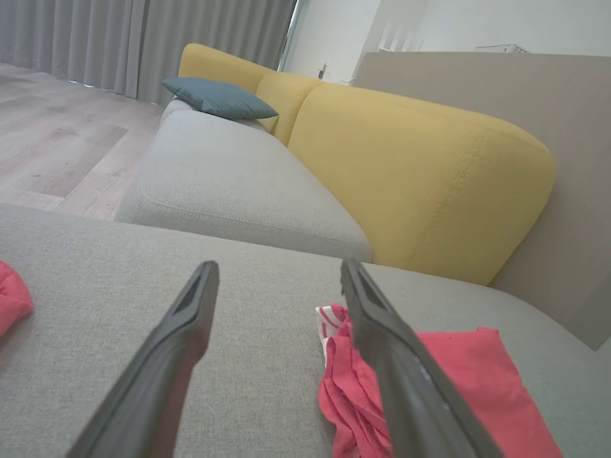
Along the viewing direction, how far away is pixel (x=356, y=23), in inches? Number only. 74.6
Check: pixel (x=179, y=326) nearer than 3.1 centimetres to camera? No
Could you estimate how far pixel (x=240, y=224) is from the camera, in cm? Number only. 60.4
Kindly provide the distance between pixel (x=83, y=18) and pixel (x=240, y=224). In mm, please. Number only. 3467
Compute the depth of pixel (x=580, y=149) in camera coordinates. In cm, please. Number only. 74.5
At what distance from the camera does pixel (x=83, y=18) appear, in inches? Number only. 106.7
